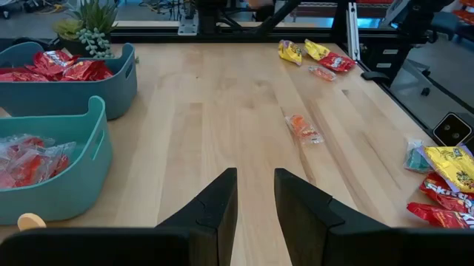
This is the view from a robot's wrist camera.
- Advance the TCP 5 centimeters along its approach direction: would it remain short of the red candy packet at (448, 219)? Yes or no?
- yes
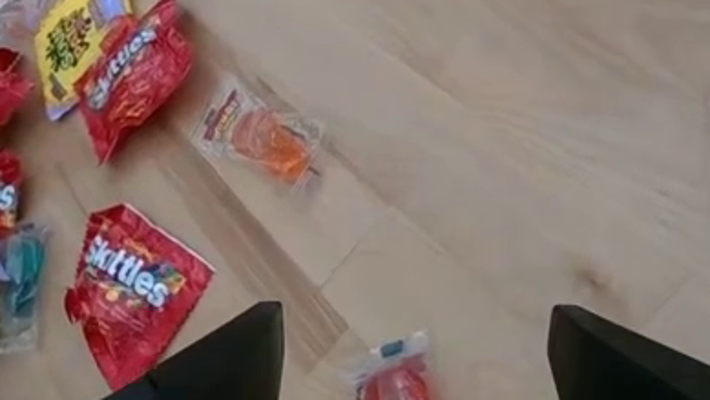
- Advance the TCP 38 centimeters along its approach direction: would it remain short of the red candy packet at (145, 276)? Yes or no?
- no
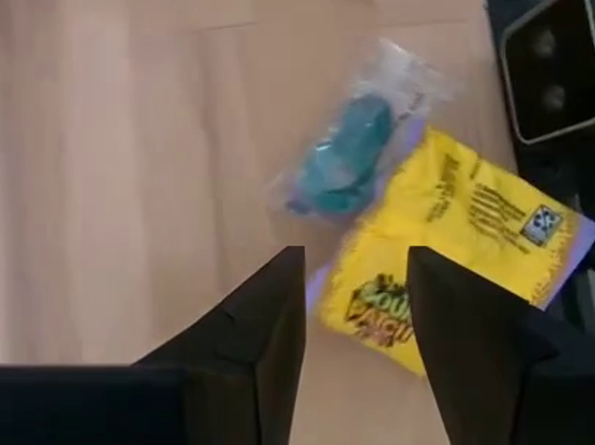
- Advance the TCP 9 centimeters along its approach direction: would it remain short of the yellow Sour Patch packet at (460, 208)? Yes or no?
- no
